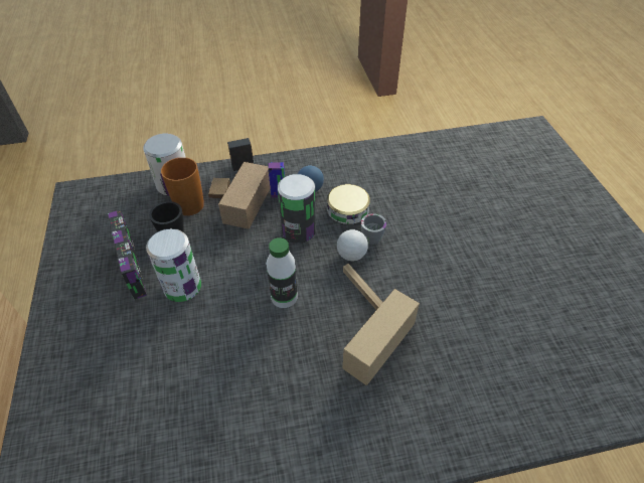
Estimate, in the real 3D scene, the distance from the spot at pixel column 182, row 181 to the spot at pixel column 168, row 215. 8.0 centimetres
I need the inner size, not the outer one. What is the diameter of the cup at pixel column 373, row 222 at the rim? 3.9 centimetres
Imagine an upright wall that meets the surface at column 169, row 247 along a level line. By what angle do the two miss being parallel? 90°
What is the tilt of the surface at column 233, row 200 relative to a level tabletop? 0°
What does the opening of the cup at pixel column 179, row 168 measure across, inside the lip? 6.4 centimetres
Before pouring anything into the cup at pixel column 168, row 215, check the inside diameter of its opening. 5.1 centimetres
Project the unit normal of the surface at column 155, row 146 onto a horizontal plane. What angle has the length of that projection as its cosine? 90°
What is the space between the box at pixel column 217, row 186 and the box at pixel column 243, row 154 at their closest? 3.5 centimetres
